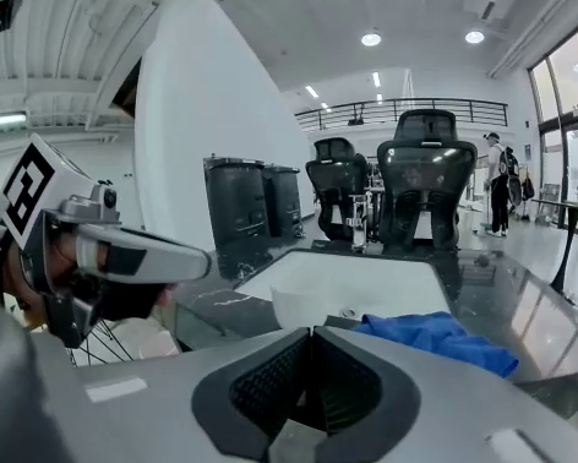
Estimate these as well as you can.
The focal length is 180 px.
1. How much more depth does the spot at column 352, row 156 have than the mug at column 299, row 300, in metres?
0.958
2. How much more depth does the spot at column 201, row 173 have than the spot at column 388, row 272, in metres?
0.531
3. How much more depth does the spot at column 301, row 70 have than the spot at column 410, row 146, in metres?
3.837
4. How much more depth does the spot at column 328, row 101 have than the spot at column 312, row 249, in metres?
4.480
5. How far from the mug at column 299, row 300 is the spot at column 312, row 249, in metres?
0.405
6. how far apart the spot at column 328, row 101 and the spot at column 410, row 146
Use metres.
5.773
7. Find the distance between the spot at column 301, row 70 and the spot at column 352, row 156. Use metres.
5.492
